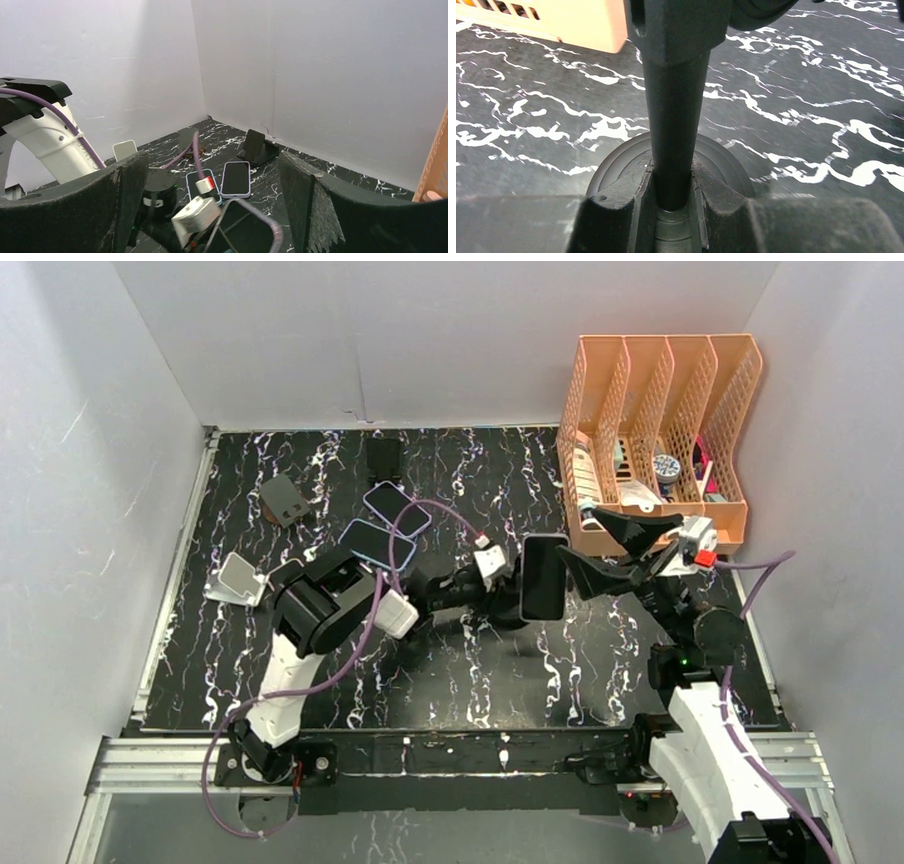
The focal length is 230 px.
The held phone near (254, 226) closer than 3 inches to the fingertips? nope
